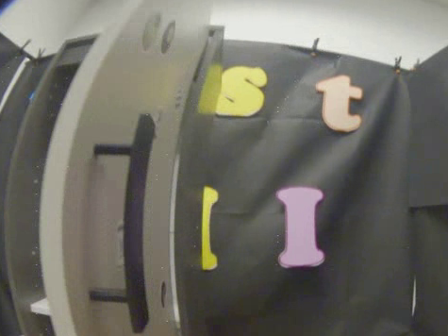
- Depth-wise, point (373, 269) or point (194, 48): which comes first?
[A] point (373, 269) [B] point (194, 48)
- B
- Could you estimate how far point (375, 55) is from the camera?
[A] 48.1 inches [B] 29.3 inches
- A
- How far is point (315, 84) from where the picture was taken?
[A] 44.3 inches [B] 166.0 inches [C] 85.8 inches
- A
- Does the gap between the lens and point (340, 93) exceed 80 inches?
[A] Yes [B] No
- B
